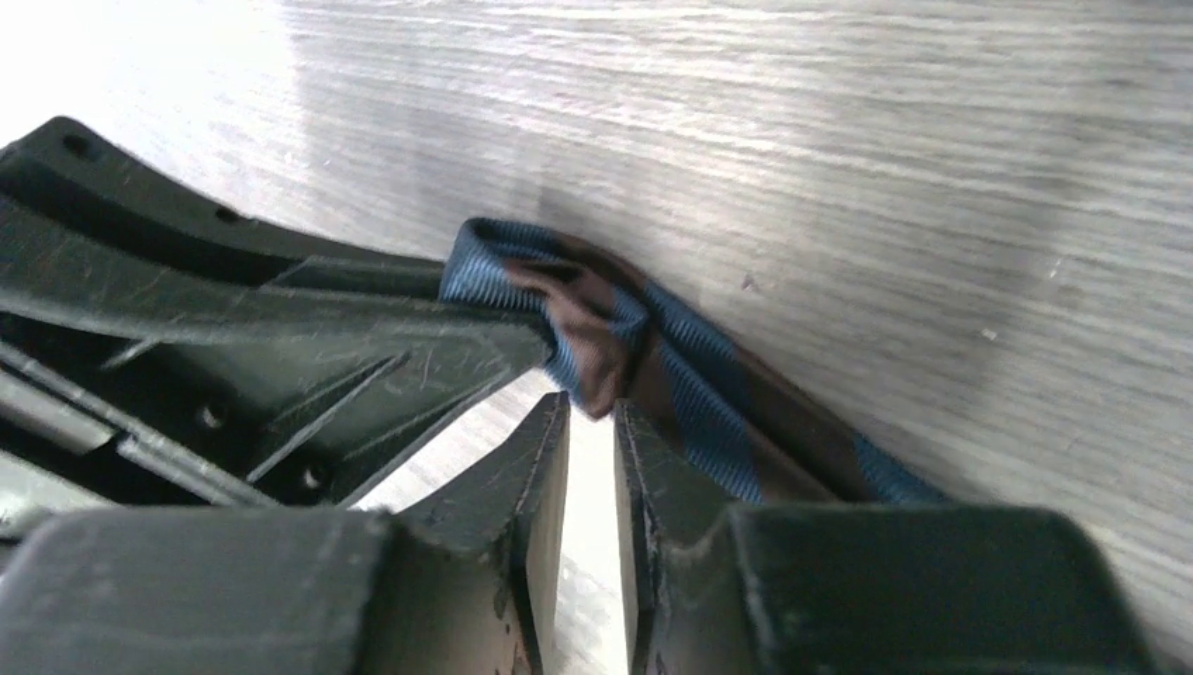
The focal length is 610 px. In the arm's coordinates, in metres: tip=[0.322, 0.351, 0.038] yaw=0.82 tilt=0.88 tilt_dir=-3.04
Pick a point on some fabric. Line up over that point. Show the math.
Fabric: at (643, 352)
Where the gripper would land: (593, 405)
Offset right in the image ≈ 0.008 m
Offset up in the image ≈ 0.013 m
Image right, in the arm's axes = (cos(yaw), sin(yaw)) = (cos(0.82), sin(0.82)) = (0.682, 0.731)
Image up, in the arm's axes = (-sin(yaw), cos(yaw)) = (-0.731, 0.682)
Move = offset right × image right + offset up × image up = 0.008 × (0.682, 0.731) + 0.013 × (-0.731, 0.682) = (-0.004, 0.015) m
Goal = tip + move = (0.322, 0.351) + (-0.004, 0.015) = (0.318, 0.366) m
Distance to move = √((-0.004)² + 0.015²) = 0.016 m
Lined up to begin with (within 0.02 m)? 0.016 < 0.02, so yes
